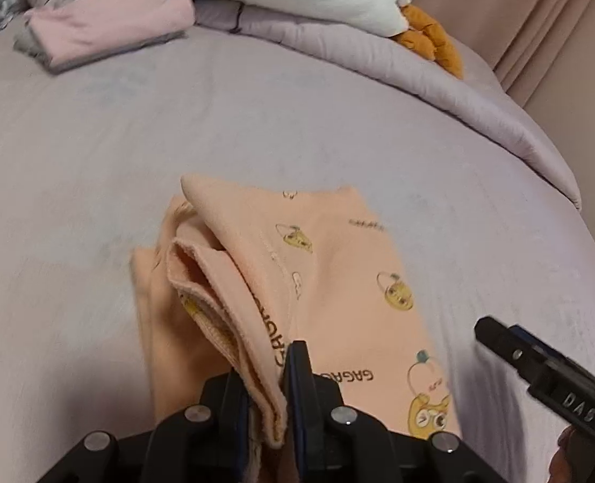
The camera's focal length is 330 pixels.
If I'm looking through this camera, how far away is the rolled duvet located at <462, 94> in centimetres? Answer: about 60.5 centimeters
delta depth the folded pink garment located at <107, 24> vs the point at <57, 399> in centimetres? Answer: about 18.6 centimeters
Looking at this photo, what's the depth of the point at <85, 380> in centimetres? Answer: about 14.0 centimeters
distance camera the point at <85, 125>
(in centimetres) Answer: about 25.5 centimeters
Which has more distance from the camera: the point at <524, 81> or the point at <111, 371>? Answer: the point at <524, 81>
Need depth of the point at <338, 199> from the camera. (in centimetres) Answer: about 25.2 centimeters
What's the camera's distance to the point at <35, 44> in centimetres? Answer: about 28.2 centimeters
